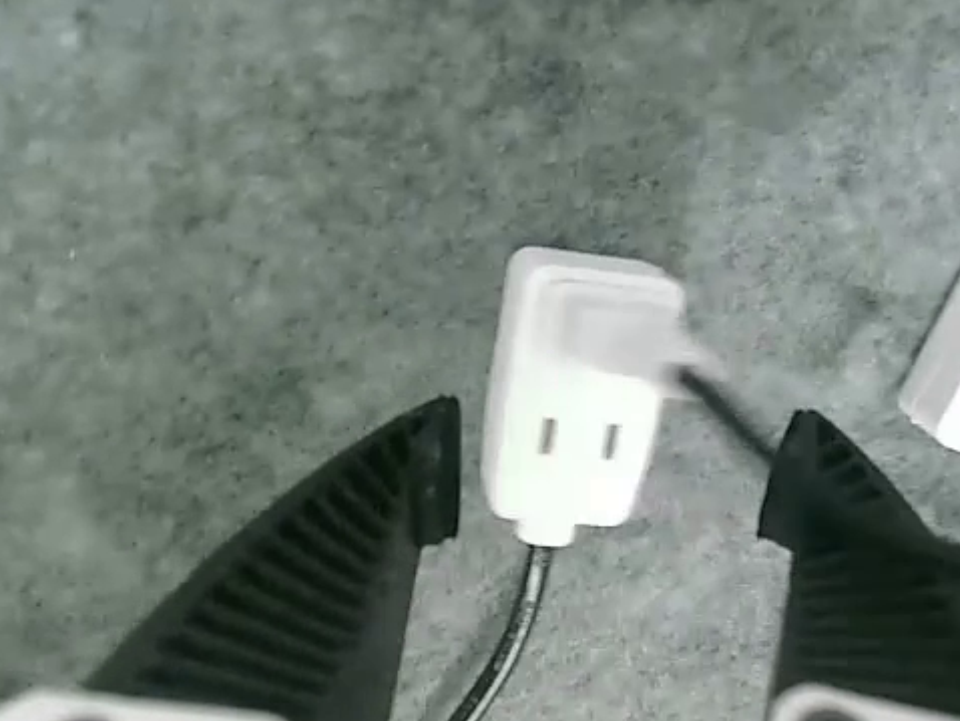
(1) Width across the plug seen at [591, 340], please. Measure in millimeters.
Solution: Approx. 32 mm
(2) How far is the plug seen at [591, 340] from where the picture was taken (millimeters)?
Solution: Approx. 162 mm
